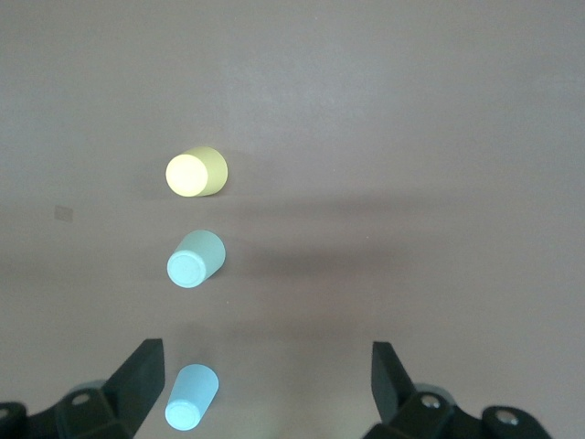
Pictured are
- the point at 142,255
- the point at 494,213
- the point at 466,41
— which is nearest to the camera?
the point at 466,41

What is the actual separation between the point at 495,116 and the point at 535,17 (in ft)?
0.445

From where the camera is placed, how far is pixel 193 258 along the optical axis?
0.484 metres

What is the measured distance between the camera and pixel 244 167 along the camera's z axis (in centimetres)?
54.4

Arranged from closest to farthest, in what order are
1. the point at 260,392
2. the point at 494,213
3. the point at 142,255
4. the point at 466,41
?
1. the point at 466,41
2. the point at 494,213
3. the point at 142,255
4. the point at 260,392

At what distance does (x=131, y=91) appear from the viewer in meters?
0.525

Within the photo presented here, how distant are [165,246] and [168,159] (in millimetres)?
141

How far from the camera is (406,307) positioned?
1.906 ft

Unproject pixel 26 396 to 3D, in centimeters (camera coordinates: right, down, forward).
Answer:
(-49.5, 32.3, 64.6)

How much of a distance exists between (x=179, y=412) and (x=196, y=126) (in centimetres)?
42.7

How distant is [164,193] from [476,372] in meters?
0.601

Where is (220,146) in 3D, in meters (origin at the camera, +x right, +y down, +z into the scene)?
(-0.113, -0.113, 0.538)

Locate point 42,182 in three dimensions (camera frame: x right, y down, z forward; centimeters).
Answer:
(-40.4, -6.2, 56.0)

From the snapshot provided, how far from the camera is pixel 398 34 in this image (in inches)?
19.43

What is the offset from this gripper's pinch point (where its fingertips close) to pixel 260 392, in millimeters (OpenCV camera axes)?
(-51, 246, 462)

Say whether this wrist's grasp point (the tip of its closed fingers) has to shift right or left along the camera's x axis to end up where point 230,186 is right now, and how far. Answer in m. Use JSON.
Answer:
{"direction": "left", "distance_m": 0.089}

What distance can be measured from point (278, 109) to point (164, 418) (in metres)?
0.586

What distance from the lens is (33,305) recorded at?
607mm

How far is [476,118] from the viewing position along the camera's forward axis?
1.685ft

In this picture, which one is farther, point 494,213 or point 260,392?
point 260,392

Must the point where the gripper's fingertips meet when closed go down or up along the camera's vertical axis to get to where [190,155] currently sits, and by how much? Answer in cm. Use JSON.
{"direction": "up", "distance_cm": 14.5}

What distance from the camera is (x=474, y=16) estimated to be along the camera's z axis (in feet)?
1.590

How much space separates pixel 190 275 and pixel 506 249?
48.3 centimetres

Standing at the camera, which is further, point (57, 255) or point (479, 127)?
point (57, 255)

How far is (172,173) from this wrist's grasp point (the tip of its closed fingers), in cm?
36.1

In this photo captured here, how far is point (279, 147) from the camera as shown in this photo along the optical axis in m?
0.535
